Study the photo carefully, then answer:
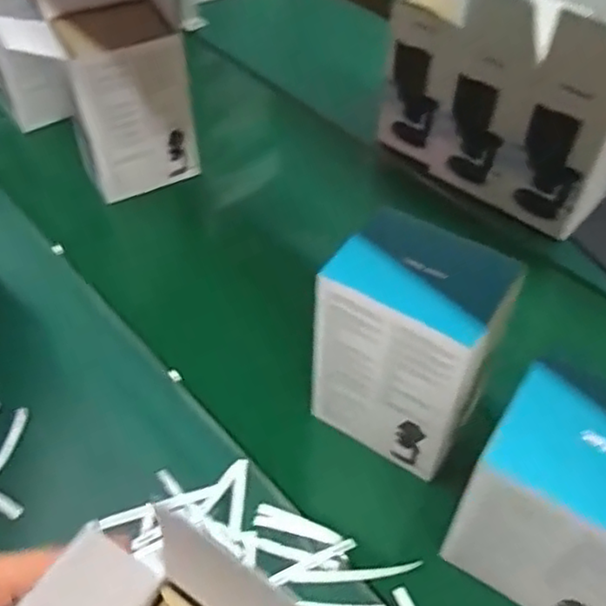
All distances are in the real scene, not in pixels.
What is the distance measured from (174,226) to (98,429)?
0.409 meters

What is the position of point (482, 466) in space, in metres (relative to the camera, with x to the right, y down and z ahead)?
(0.129, 0.117, 0.474)

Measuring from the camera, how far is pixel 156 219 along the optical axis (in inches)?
42.17

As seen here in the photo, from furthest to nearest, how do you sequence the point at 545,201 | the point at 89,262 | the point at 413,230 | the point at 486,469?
the point at 89,262 → the point at 545,201 → the point at 413,230 → the point at 486,469

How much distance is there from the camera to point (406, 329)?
1.817ft

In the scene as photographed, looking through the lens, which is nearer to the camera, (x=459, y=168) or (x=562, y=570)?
(x=562, y=570)

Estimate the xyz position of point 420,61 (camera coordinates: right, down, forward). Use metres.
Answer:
(0.168, -0.345, 0.942)

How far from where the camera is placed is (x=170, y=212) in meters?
1.081

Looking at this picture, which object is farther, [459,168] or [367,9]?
[367,9]

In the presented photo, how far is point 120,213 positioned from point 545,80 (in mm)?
656

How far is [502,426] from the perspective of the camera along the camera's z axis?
0.482 metres

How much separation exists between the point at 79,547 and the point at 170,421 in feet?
1.541

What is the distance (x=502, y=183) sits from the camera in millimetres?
951

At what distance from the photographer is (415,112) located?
101.3 centimetres

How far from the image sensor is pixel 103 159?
0.947 meters

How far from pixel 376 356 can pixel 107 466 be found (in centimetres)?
35.2

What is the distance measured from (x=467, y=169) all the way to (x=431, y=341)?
52.1 centimetres

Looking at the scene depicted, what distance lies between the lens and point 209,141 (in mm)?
1671

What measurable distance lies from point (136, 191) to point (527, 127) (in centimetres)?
57.2

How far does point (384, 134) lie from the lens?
1.077 meters

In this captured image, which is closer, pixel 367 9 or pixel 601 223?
pixel 601 223

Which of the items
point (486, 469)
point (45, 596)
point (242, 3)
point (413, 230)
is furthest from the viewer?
point (242, 3)

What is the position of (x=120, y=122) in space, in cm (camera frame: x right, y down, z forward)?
(-25.4, -25.2, 92.0)
